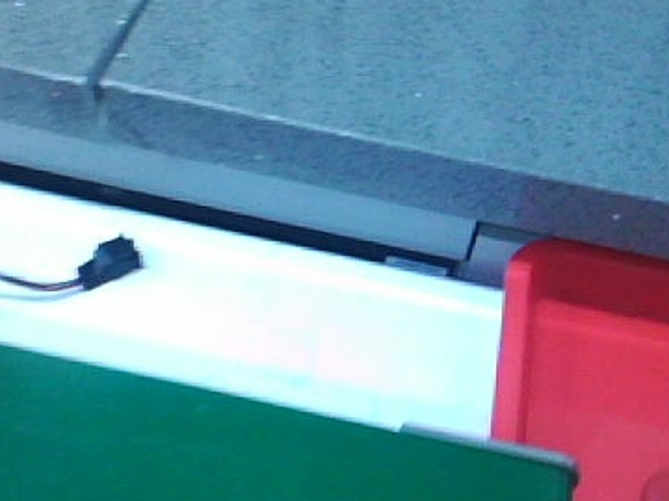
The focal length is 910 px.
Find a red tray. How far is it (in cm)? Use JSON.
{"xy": [643, 364], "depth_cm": 52.6}
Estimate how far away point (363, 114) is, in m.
0.500
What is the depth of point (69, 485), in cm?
37.6
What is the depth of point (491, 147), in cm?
48.9
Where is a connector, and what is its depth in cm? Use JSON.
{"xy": [116, 260], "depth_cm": 53.7}
